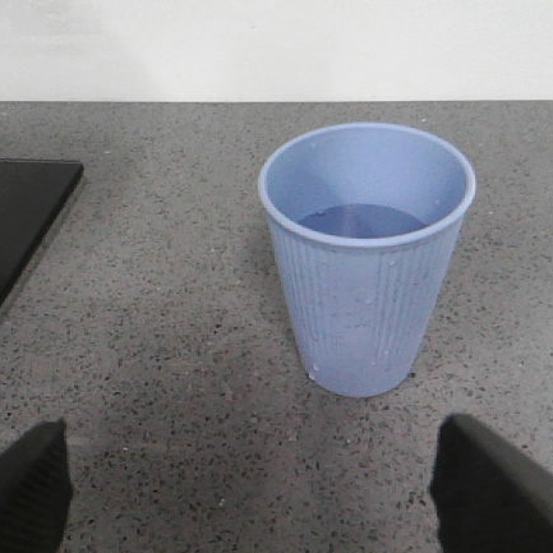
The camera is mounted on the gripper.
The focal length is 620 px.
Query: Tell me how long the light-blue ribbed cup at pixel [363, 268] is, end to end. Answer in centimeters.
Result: 11.3 cm
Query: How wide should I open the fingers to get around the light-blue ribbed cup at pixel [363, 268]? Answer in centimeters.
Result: 7.2 cm
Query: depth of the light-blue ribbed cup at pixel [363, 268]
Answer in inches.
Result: 8.7 in
